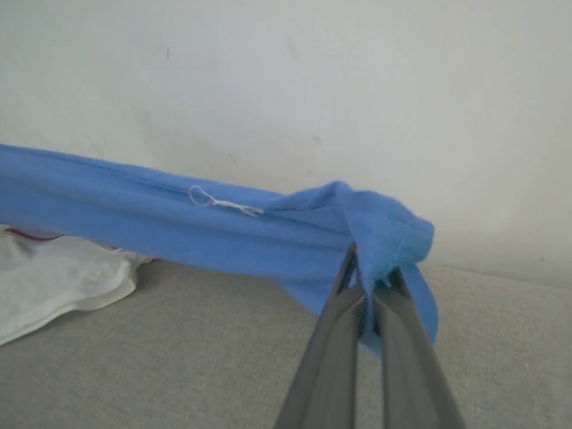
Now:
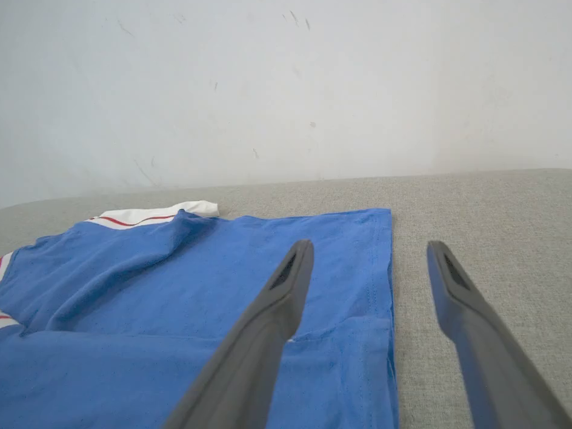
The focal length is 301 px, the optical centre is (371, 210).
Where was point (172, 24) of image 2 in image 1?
out of view
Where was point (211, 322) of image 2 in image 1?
out of view
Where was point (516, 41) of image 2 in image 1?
out of view
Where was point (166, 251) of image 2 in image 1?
out of view
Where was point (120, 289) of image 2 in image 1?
out of view
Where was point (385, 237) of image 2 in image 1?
out of view
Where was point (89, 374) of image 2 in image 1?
out of view
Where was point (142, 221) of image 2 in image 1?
out of view
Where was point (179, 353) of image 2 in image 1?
out of view
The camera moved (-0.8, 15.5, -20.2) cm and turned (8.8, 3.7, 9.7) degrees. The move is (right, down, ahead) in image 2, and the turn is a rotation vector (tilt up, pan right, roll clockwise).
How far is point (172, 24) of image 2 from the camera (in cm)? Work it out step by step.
In image 1: out of view, so can't triangulate
Depth ≈ 47.3 cm
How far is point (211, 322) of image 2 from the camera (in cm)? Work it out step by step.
In image 1: out of view, so can't triangulate
Depth ≈ 23.3 cm
